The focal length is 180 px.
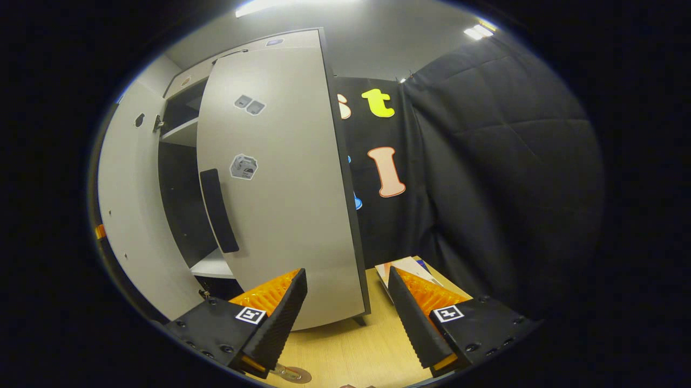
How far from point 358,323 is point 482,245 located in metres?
0.691

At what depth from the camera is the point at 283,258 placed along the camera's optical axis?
0.957 ft

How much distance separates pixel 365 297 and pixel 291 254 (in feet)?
0.760

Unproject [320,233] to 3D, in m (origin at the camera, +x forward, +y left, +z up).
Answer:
(0.309, 0.048, -0.074)

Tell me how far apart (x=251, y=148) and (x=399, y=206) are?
86.3cm

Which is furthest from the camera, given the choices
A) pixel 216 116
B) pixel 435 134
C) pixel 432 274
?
pixel 435 134

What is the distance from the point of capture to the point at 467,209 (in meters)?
0.716

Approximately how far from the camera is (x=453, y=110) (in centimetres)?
66.0

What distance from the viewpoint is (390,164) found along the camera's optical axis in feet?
3.093

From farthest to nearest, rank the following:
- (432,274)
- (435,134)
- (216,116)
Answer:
(435,134) > (432,274) > (216,116)

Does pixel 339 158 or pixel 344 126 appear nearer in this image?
pixel 339 158

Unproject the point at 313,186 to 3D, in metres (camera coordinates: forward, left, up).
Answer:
(0.295, 0.057, 0.023)

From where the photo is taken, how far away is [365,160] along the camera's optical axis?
2.943ft

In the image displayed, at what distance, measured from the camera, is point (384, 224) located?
93.2 cm

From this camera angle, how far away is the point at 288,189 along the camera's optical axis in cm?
28.2

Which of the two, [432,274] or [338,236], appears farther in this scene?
[432,274]

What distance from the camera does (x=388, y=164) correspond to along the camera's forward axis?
0.937 m

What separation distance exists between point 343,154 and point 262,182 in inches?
6.05

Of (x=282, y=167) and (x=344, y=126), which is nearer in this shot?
(x=282, y=167)

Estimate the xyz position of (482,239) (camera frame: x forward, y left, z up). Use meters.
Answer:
(0.626, -0.664, -0.230)

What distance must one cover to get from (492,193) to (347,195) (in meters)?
0.694

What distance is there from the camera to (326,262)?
0.320 meters

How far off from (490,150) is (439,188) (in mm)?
413
